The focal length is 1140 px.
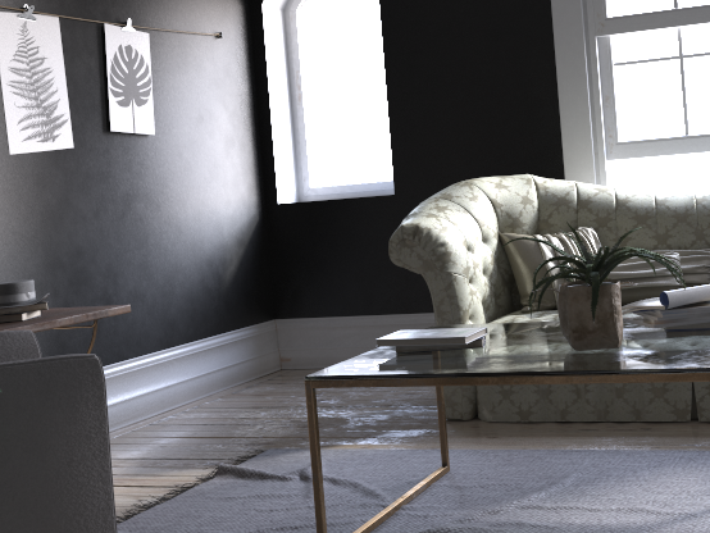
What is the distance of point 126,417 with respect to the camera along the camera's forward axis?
19.7ft

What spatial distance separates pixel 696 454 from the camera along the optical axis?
14.0 feet

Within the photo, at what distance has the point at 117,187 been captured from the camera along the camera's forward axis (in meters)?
6.07

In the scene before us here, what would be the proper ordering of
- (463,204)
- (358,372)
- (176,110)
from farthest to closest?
(176,110)
(463,204)
(358,372)

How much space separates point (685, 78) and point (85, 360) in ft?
15.8

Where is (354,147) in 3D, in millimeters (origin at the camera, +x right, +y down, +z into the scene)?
(-3, -794, 7596)

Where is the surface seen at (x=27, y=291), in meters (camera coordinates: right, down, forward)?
(-1.24, 0.09, 4.44)

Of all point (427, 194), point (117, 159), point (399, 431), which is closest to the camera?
point (399, 431)

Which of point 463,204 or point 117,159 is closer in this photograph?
point 463,204

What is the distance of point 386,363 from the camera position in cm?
348

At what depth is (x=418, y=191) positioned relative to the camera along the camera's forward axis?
708 centimetres

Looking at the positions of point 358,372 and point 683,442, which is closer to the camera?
point 358,372

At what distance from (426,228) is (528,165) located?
166 cm

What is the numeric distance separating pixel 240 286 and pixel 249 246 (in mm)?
281

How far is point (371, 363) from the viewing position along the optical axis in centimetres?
351

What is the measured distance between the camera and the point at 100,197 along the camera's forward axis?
5.93 metres

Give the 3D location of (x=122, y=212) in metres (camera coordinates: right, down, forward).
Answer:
(-1.23, -0.29, 6.10)

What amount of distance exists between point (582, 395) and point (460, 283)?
761 millimetres

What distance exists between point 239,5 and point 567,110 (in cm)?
228

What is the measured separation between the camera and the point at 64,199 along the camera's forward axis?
18.6 ft

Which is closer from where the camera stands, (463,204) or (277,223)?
(463,204)

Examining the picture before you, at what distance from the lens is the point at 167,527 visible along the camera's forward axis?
13.1 ft

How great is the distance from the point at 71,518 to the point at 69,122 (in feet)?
12.2
